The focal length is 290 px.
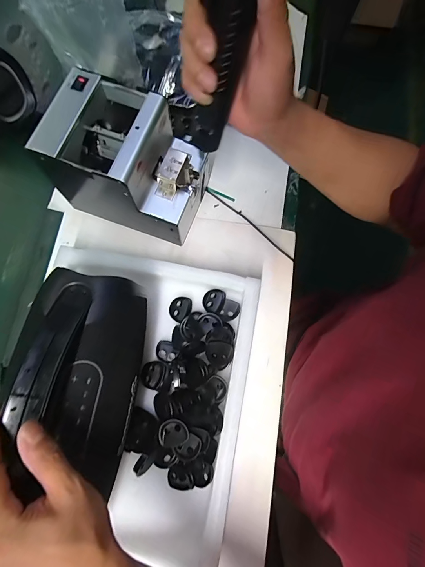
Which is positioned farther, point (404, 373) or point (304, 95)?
point (304, 95)

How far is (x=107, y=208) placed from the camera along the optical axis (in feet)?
1.461

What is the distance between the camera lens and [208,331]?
1.262 feet

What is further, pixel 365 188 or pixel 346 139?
pixel 365 188

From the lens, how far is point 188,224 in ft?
1.426

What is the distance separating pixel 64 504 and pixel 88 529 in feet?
0.090

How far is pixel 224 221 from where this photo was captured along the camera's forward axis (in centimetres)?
45.9

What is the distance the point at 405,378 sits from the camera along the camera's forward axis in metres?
0.212

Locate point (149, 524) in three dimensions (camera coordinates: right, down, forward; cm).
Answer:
(-7.4, 28.5, 34.1)

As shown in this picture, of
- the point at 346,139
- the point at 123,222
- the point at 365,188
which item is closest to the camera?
the point at 346,139

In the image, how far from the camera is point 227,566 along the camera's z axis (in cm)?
33.8

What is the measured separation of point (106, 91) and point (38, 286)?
288 mm

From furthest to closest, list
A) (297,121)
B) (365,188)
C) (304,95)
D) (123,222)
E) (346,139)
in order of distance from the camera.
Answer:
(304,95), (123,222), (365,188), (346,139), (297,121)

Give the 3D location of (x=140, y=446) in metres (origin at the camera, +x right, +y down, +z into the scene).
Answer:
(-0.089, 0.201, 0.357)

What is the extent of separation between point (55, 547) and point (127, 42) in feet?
1.589

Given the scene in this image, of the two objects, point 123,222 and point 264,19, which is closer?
point 264,19

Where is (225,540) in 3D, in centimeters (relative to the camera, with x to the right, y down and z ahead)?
(1.6, 31.5, 35.4)

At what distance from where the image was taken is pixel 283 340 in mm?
432

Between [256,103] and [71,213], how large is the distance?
0.332m

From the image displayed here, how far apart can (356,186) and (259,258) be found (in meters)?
0.165

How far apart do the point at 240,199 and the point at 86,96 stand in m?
0.248

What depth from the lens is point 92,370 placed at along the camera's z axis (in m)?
0.276

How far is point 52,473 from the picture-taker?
0.215 metres
